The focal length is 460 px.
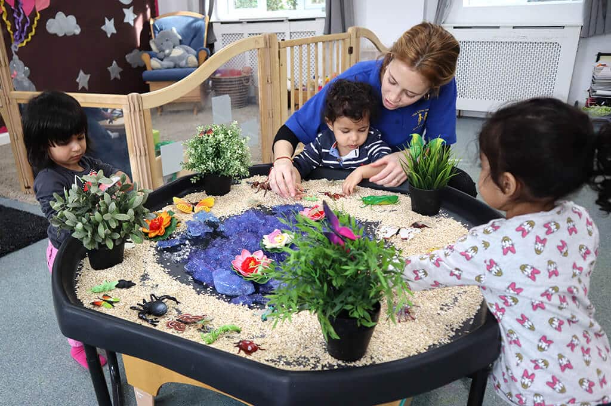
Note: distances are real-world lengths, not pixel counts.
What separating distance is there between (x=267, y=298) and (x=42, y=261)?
162 cm

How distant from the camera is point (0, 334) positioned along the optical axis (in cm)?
163

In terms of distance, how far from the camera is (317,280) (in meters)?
0.71

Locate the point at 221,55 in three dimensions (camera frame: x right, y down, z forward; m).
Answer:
(-0.43, -0.76, 2.39)

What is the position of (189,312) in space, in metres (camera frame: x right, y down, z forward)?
(-0.24, 0.23, 0.95)

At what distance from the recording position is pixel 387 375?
734 millimetres

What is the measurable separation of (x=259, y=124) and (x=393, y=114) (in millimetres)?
1345

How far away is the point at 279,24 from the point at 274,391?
5233 millimetres

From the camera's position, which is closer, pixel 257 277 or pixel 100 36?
pixel 257 277

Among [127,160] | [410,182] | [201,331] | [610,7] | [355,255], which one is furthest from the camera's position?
[610,7]

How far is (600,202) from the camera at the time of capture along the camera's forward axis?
33.3 inches

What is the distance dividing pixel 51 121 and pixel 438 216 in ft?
4.04

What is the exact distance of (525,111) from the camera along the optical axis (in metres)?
0.79

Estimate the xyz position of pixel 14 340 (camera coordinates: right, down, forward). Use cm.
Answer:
(-100, 47, 160)

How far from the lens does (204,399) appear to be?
1.32 metres

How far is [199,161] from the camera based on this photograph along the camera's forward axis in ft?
4.94

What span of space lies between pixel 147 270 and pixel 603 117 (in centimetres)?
370

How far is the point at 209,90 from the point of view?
7.87 feet

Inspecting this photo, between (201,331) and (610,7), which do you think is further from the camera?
(610,7)

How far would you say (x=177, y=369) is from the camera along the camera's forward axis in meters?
0.80

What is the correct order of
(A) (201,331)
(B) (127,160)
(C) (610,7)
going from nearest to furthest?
(A) (201,331) < (B) (127,160) < (C) (610,7)

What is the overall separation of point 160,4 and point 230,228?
16.1 feet
